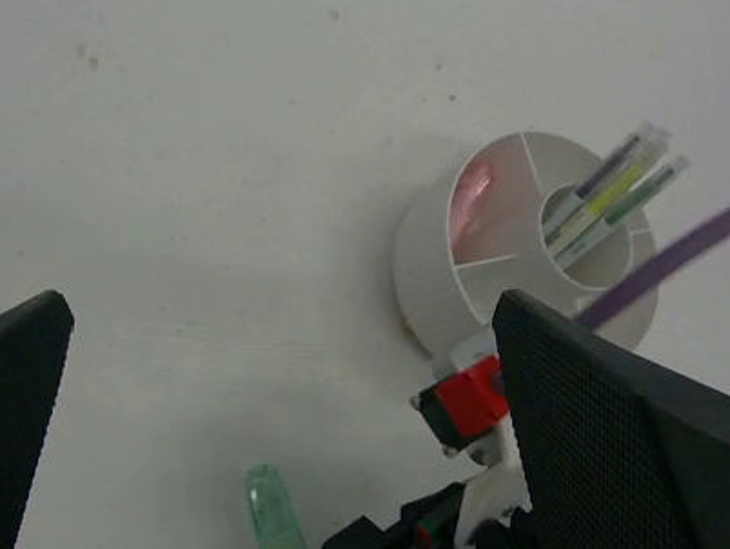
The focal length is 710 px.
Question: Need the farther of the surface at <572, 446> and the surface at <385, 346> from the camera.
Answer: The surface at <385, 346>

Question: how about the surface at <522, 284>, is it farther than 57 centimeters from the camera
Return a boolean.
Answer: False

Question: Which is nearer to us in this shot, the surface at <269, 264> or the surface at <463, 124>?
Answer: The surface at <269, 264>

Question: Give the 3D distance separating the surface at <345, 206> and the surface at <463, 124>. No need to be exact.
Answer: ~12 centimeters

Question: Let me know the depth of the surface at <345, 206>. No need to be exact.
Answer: ~48 centimeters

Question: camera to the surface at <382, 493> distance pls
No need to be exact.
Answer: ~44 centimeters

